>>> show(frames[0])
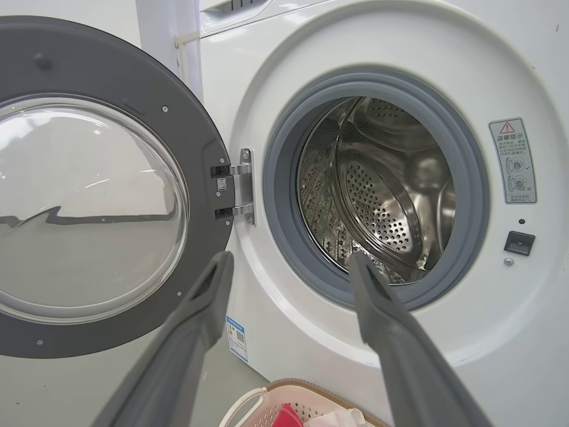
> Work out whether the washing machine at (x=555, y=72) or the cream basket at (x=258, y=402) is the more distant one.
cream basket
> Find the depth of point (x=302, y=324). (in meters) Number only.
0.511
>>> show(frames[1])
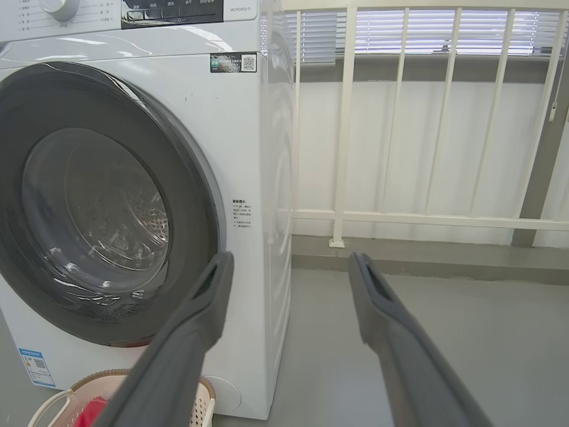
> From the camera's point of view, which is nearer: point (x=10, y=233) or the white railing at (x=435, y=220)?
point (x=10, y=233)
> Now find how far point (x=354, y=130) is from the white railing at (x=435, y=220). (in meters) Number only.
0.577
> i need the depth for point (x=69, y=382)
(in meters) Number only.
0.628
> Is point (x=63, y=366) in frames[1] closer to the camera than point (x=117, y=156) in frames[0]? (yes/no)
No
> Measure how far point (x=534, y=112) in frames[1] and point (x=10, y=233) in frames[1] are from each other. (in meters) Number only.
1.875
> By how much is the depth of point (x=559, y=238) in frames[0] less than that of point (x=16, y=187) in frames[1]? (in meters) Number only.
0.247
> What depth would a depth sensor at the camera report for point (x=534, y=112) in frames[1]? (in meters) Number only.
1.312
